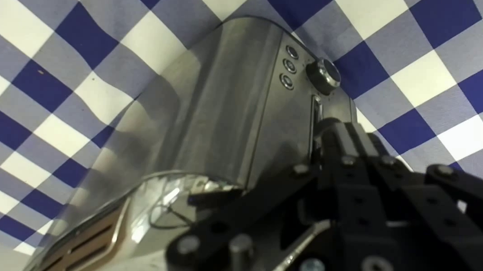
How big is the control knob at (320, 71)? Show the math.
Real size: about 2.5 cm
Opposite edges: (314, 61), (333, 90)
Size in the image = sqrt((333 - 314)^2 + (90 - 61)^2) = 35 px
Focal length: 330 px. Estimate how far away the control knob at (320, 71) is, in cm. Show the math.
Distance = focal length * real size / size in the image = 330 * 2.5 / 35 = 23.6 cm
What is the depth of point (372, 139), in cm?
15.6
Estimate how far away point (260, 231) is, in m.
0.094
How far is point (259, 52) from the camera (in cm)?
21.0
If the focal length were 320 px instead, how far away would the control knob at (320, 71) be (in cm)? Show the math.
Distance = focal length * real size / size in the image = 320 * 2.5 / 35 = 22.9 cm
